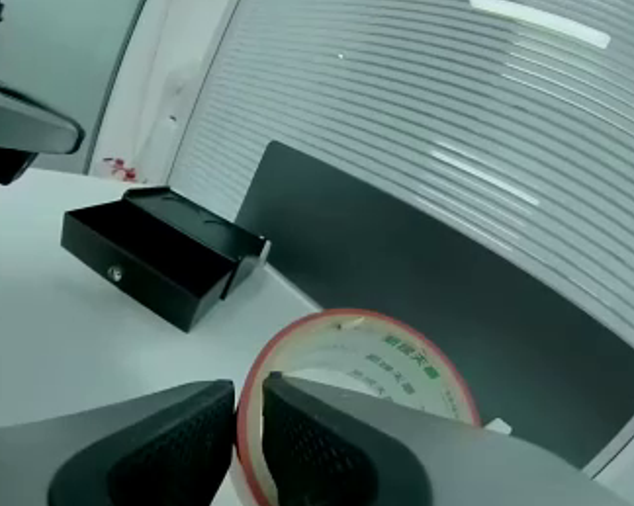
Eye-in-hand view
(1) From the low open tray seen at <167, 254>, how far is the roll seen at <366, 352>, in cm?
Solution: 38.7
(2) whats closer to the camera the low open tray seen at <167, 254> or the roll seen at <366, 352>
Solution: roll
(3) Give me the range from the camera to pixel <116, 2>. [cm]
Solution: 95.1
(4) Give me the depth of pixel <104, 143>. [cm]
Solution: 129.2
